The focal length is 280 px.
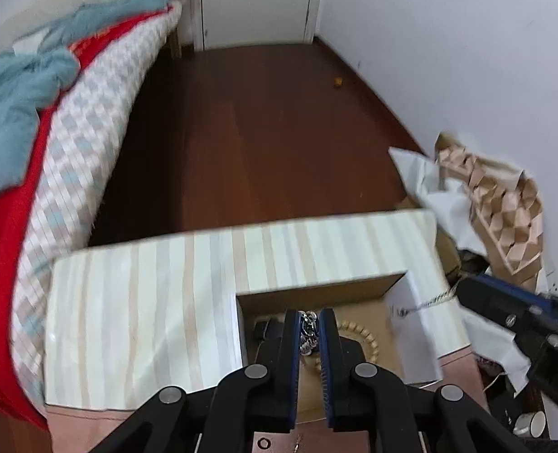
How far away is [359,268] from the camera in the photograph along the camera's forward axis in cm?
34.1

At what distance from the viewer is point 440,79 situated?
2.728 ft

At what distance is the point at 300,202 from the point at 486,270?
64.5cm

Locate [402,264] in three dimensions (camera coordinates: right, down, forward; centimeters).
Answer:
(16.6, 5.1, 34.5)

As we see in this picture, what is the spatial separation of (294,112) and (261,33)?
1.102 m

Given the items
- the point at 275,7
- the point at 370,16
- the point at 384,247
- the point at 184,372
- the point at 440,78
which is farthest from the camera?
the point at 275,7

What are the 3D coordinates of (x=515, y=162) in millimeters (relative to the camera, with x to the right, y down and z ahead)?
(706, -213, 598)

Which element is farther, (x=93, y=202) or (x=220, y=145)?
(x=220, y=145)

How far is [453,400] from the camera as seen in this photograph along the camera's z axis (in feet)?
0.180

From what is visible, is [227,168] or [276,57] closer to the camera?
[227,168]

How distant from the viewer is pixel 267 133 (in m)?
1.182

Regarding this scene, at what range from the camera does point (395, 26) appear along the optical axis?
3.202 ft

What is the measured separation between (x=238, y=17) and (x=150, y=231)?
1740mm

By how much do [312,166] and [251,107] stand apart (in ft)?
1.653

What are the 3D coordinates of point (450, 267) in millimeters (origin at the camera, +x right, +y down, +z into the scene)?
(461, 106, 640)

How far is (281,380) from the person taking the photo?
77 millimetres

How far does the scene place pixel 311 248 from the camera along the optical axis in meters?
0.354

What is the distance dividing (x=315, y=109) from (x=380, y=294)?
1.212m

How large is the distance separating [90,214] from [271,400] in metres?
0.490

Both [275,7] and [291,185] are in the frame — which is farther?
[275,7]

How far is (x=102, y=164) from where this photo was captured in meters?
0.463

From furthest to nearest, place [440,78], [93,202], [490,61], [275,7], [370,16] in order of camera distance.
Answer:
[275,7], [370,16], [440,78], [490,61], [93,202]

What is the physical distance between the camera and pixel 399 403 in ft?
0.192
